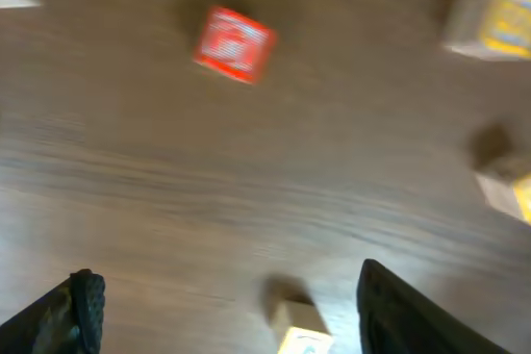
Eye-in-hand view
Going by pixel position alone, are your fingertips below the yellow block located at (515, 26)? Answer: Yes.
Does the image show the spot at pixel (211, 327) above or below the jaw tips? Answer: Below.
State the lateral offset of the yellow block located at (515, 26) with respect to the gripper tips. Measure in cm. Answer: 16.5 cm to the right.
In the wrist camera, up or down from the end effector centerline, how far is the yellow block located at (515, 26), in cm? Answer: 6.0 cm up.
